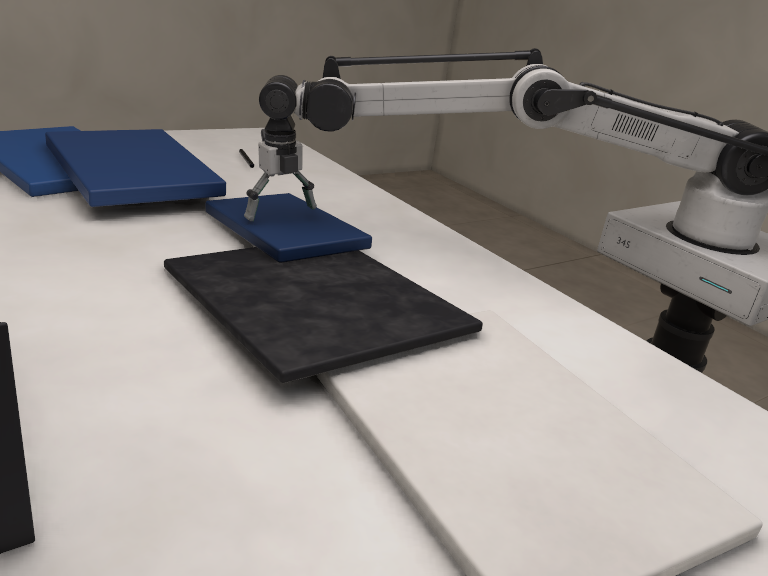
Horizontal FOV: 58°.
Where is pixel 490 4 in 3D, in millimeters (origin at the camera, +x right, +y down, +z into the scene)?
(634, -1686, 4079)

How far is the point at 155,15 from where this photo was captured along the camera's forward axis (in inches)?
130.61

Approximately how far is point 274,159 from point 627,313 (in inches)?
85.95

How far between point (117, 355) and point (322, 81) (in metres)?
0.648

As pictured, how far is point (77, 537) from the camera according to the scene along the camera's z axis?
28.24 inches

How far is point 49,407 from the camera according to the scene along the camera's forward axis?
89.7cm

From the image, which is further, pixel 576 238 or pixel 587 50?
pixel 576 238

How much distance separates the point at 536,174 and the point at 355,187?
235.3cm

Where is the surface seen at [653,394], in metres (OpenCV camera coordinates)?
(0.440, 0.174, 1.118)

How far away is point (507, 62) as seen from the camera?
4041 mm

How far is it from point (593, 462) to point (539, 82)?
2.421 ft

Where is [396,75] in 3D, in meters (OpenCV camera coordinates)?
(0.078, -1.322, 4.267)

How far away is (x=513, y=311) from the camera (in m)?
1.325

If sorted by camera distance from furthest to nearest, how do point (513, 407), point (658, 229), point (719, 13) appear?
point (719, 13) → point (658, 229) → point (513, 407)

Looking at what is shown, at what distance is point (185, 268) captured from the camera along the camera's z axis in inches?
49.35

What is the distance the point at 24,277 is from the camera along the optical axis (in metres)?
1.197

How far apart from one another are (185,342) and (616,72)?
3.044 meters

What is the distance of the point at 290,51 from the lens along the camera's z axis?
3796 mm

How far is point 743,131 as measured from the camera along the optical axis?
4.457 feet

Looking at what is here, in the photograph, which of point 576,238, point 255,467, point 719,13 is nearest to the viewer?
point 255,467

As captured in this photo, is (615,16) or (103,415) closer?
(103,415)

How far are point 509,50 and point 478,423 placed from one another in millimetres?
3508

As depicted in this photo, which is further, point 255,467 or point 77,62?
point 77,62
